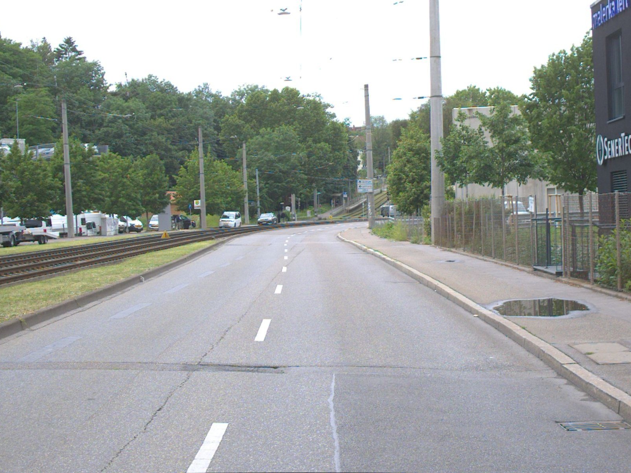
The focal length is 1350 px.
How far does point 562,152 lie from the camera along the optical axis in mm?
57073

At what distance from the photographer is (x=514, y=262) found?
3350 centimetres

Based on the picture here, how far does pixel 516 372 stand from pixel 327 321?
18.3 feet

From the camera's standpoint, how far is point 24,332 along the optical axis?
1644 cm

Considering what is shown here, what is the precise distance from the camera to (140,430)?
958 cm

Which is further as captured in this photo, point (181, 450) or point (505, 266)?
point (505, 266)

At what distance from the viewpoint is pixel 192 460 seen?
27.7 ft

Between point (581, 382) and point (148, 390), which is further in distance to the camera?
point (581, 382)

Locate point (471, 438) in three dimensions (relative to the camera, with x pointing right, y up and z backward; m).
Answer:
(1.09, -1.40, -9.41)

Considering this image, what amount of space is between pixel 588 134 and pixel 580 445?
47.6 meters

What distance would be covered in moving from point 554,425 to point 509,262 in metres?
23.9

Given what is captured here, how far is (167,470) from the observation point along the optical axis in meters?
8.15

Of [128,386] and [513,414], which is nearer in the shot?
[513,414]

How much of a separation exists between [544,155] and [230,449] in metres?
40.2

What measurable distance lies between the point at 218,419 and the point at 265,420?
0.37m

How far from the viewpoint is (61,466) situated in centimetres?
818

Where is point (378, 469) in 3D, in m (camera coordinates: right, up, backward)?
(0.38, -1.39, -8.12)

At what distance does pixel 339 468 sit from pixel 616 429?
2742mm

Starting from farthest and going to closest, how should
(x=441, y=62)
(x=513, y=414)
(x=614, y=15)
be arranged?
1. (x=441, y=62)
2. (x=614, y=15)
3. (x=513, y=414)

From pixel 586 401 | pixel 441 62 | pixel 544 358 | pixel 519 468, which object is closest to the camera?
pixel 519 468

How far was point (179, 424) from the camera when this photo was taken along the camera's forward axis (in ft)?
32.3

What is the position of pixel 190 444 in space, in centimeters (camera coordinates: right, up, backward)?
(-84, -138, -904)

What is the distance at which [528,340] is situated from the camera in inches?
624
